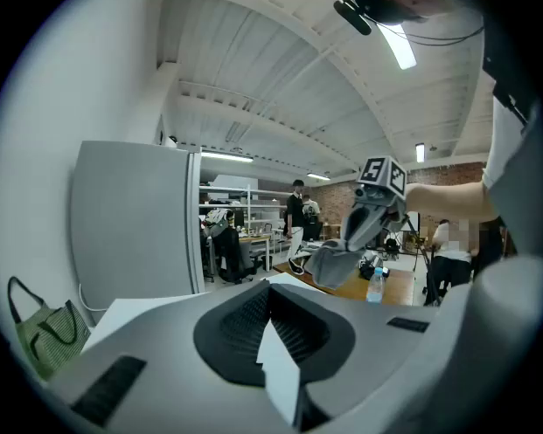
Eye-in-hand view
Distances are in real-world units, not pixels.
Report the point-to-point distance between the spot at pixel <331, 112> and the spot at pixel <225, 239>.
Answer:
3.40 m
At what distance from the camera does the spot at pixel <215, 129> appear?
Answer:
3.02 m
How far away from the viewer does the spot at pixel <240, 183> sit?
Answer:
5.77 m
